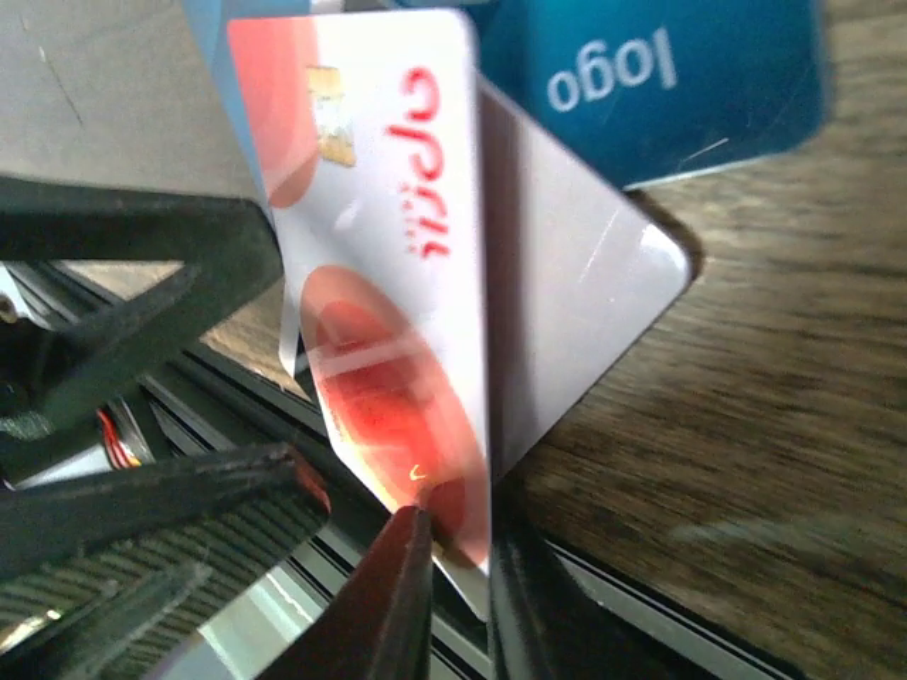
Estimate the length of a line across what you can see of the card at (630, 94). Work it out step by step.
Actual span ≈ 2.7 cm
Opposite edges: (506, 94), (828, 94)
Span in pixels = 828 - 506 = 322 px
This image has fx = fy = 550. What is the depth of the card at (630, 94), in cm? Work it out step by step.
Depth = focal length · actual span / span in pixels = 550 · 2.7 / 322 = 4.6 cm
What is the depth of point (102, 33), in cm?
11.9
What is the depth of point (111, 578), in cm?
6.1
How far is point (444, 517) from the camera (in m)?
0.089
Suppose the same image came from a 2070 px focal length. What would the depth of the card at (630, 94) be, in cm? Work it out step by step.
Depth = focal length · actual span / span in pixels = 2070 · 2.7 / 322 = 17.4 cm
